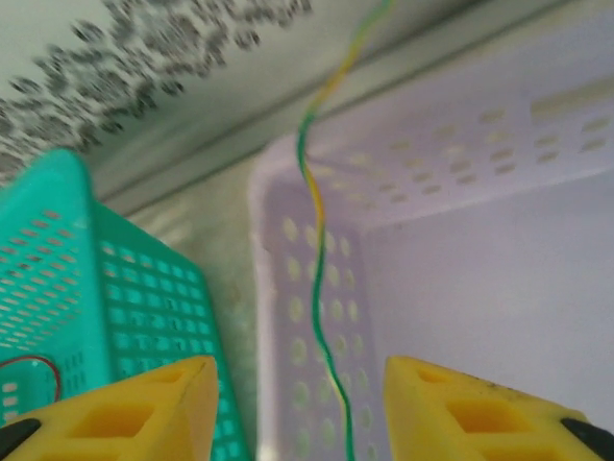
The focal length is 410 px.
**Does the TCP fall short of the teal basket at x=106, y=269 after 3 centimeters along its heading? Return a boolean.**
True

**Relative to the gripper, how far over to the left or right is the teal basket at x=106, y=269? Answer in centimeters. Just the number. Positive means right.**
-7.8

